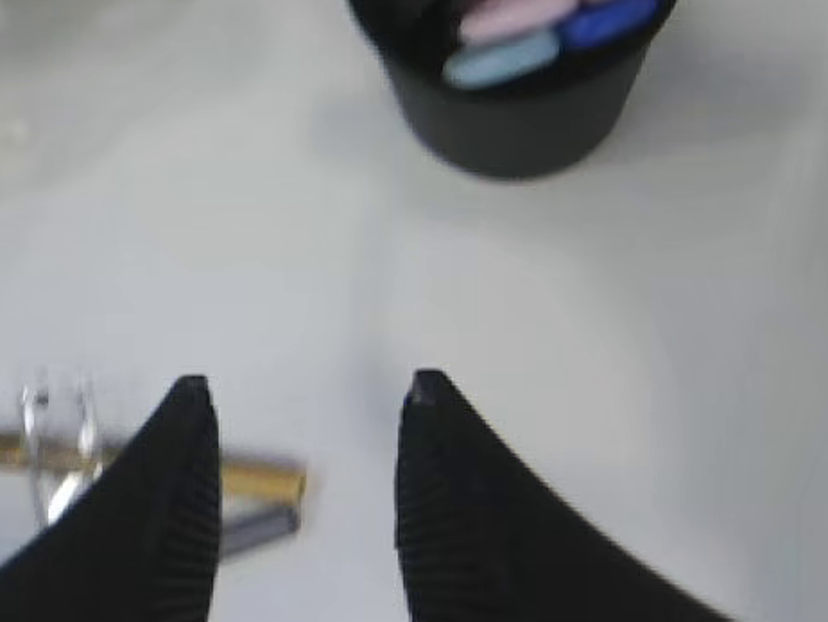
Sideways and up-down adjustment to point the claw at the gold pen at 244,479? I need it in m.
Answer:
0.017 metres left; 0.132 metres down
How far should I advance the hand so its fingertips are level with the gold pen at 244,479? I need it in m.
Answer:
0.135 metres
